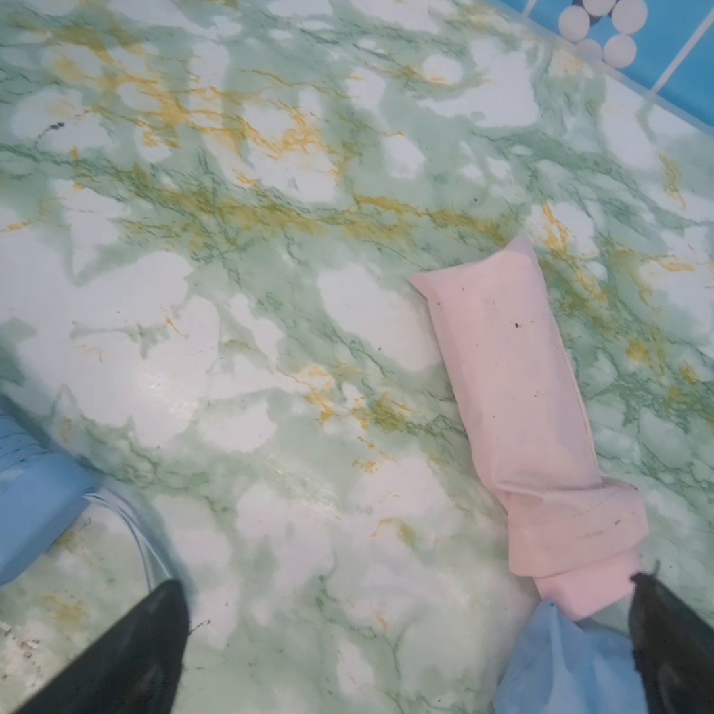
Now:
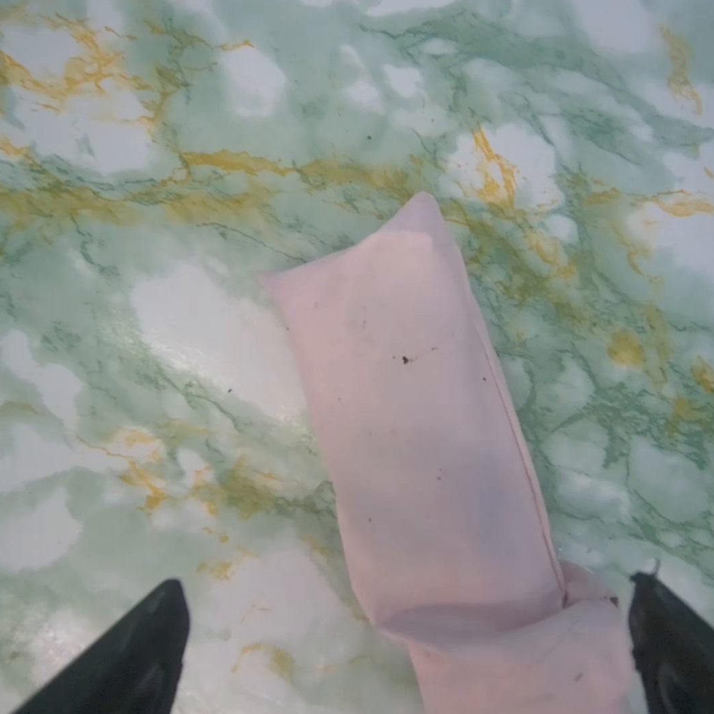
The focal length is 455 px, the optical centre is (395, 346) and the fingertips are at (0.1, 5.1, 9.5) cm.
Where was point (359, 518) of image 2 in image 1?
[486, 415]
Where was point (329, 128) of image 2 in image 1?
[450, 191]
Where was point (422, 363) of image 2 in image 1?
[526, 329]
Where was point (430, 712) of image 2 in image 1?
[516, 555]
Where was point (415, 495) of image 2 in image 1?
[521, 404]
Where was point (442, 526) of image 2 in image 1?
[533, 427]
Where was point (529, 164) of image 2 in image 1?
[577, 228]
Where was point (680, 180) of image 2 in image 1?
[672, 249]
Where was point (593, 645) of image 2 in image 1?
[625, 505]
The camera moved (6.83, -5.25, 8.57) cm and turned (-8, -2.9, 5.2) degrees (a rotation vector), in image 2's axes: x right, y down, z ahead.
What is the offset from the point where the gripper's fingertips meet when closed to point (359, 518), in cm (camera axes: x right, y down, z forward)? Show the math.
Same point in image 1: (486, 415)
Lens distortion: small
Corrected for the turn = (486, 415) rotated by (8, 2.9, -5.2) degrees = (512, 342)
Disparity in y = 342 - 518 = -176 px
Pixels from centre = 342 - 346 = -4 px
Depth = (focal length × move down - pixels from centre × move ahead) / disparity = (455 × (-5.25) - (-4) × 8.57) / (-176) = (-2388.75 - (-34.28)) / (-176) = -2354.47 / (-176) = 13.4 cm
Right of the camera ≈ -1.1 cm
Down from the camera ≈ 4.7 cm
Offset = (right, down, depth) - fingertips = (-1.1, 4.7, 13.4) - (0.1, 5.1, 9.5) = (-1.2, -0.4, 3.9) cm
Between the fingers? no
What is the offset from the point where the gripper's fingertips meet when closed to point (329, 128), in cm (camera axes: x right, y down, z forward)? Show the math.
Same point in image 1: (450, 191)
Lens distortion: small
Corrected for the turn = (450, 191) rotated by (8, 2.9, -5.2) degrees = (459, 109)
Disparity in x = 459 - 329 = 130 px
Pixels from centre = 459 - 395 = 64 px
Depth = (focal length × move right - pixels from centre × move ahead) / disparity = (455 × 6.83 - 64 × 8.57) / 130 = (3107.65 - 548.48) / 130 = 2559.17 / 130 = 19.7 cm
Right of the camera ≈ -2.9 cm
Down from the camera ≈ -8.8 cm
Offset = (right, down, depth) - fingertips = (-2.9, -8.8, 19.7) - (0.1, 5.1, 9.5) = (-3.0, -13.9, 10.2) cm
Between the fingers? no
